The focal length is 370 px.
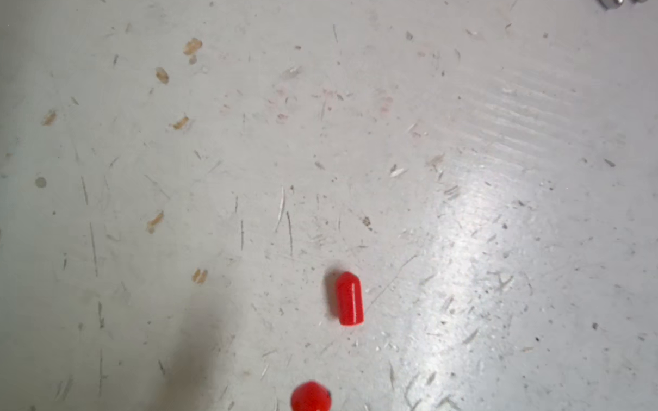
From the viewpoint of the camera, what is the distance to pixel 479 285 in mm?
150

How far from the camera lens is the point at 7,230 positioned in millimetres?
116

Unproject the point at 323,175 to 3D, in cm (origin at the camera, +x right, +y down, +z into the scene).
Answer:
(-0.2, -1.0, 13.9)

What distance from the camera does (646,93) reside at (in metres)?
0.170

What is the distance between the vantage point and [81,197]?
0.121m

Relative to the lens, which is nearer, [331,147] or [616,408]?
[331,147]

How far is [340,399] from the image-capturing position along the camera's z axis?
13.6 cm

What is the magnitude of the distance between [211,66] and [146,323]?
0.291ft

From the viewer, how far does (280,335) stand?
0.133 meters

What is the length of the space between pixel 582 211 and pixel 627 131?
0.039 meters

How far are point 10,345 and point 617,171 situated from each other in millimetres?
245

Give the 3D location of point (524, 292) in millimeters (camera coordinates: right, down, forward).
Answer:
(81, 35, 154)

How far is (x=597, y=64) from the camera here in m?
0.165

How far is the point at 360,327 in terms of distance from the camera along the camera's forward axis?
0.139 meters

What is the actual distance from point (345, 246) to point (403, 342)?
44 mm

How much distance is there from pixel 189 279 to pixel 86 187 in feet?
0.150

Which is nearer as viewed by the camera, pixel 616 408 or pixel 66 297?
pixel 66 297

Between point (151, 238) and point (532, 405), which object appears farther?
point (532, 405)

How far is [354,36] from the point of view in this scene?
0.144m

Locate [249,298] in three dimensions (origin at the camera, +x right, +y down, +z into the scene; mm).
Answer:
(-30, 32, 131)

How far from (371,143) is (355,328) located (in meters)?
0.067
